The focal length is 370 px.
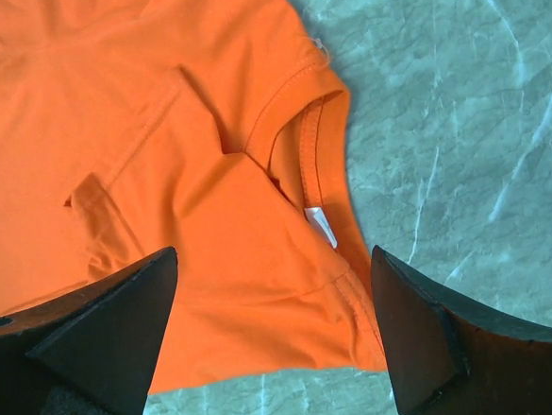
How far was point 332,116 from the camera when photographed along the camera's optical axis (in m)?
0.239

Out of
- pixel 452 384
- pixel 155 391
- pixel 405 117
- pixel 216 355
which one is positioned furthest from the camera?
pixel 155 391

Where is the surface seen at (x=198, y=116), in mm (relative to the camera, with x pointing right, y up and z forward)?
(-54, 64, 263)

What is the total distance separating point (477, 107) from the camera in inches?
8.68

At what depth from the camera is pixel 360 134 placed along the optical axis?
0.241 metres

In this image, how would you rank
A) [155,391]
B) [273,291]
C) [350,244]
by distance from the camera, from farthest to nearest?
1. [155,391]
2. [273,291]
3. [350,244]

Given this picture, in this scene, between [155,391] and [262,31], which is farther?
[155,391]

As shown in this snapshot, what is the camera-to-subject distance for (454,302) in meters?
0.089

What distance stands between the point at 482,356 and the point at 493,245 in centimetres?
20.1

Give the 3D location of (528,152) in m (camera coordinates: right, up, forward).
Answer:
(0.153, 0.033, 0.219)

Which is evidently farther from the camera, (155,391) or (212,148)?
(155,391)

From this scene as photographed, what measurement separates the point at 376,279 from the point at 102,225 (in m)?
0.240

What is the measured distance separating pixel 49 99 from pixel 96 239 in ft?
0.375

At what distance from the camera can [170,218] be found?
0.285 metres

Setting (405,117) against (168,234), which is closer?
(405,117)

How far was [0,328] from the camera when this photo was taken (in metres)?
0.072

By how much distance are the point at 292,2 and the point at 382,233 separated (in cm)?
16.1

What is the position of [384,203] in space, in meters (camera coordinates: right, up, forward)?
(0.072, 0.002, 0.246)

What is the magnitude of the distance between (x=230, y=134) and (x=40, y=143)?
6.46 inches

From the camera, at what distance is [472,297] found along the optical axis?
244 millimetres

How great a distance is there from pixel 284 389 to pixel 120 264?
16.6 cm

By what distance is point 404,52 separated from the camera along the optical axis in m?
0.224

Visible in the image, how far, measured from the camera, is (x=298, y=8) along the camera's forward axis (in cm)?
23.5
